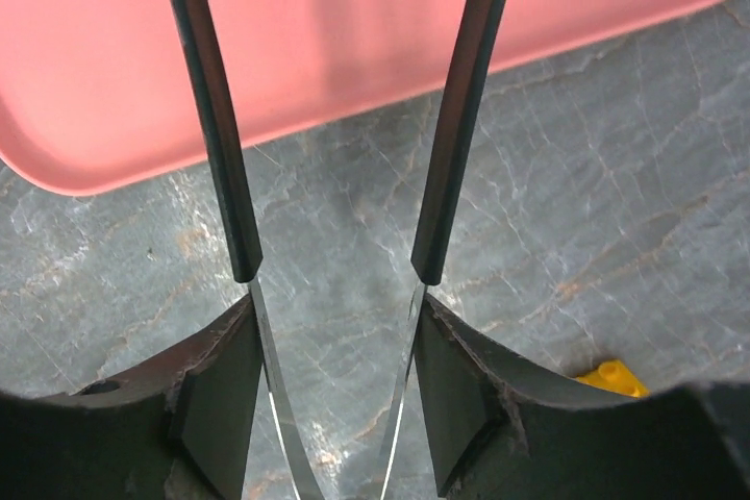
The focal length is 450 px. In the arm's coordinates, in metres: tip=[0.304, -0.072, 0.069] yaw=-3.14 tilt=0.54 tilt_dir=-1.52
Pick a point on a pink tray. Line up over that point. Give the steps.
Pink tray: pixel (65, 68)
Going straight down, the gripper lands at: (344, 241)
Gap right in the picture ≈ -0.112 m
Gap up in the picture ≈ 0.075 m
Picture right, in the arm's axes = (cos(yaw), sin(yaw)) = (cos(-3.14), sin(-3.14)) = (-1.000, -0.002)
Picture up, in the arm's axes = (-sin(yaw), cos(yaw)) = (0.002, -1.000)
Move = gap right × picture right + gap up × picture up = -0.112 × (-1.000, -0.002) + 0.075 × (0.002, -1.000) = (0.112, -0.075) m
Goal = tip + move = (0.304, -0.072) + (0.112, -0.075) = (0.416, -0.147) m
Length of the move = √(0.112² + (-0.075)²) = 0.135 m
Lined up already (within 0.02 m)? 0.135 ≥ 0.02, so no
